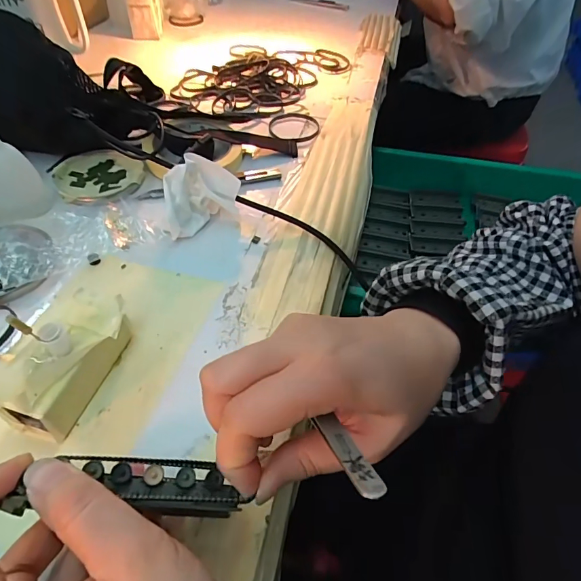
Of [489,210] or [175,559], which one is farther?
[489,210]

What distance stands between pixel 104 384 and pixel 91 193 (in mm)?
210

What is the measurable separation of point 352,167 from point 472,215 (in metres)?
0.42

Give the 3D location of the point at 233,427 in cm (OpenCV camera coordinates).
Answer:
(-2.3, 5.5, 16.3)

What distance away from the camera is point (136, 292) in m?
0.31

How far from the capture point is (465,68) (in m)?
0.91

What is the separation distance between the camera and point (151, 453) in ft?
0.76

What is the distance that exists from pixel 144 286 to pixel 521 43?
3.046 feet

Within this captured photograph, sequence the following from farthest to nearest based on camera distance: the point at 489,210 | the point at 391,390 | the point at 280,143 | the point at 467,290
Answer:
1. the point at 489,210
2. the point at 280,143
3. the point at 467,290
4. the point at 391,390

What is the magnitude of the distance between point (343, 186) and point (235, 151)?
0.391ft

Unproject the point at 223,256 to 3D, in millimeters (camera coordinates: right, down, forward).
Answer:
(-55, -28, 336)

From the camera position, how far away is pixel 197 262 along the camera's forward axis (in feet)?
1.08

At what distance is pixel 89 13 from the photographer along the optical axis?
69.1 cm

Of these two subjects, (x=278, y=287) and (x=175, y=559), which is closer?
(x=175, y=559)

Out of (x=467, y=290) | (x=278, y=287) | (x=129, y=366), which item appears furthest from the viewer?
(x=278, y=287)

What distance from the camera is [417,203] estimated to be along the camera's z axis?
76.4 cm

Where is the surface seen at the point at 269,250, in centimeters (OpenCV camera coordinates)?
(-1.7, -3.3, 34.1)

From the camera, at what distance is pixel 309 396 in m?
0.17

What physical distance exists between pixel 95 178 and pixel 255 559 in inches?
14.10

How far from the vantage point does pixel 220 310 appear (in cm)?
29.9

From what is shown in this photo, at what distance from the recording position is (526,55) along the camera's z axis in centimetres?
87.0

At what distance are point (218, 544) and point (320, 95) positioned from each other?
524 millimetres
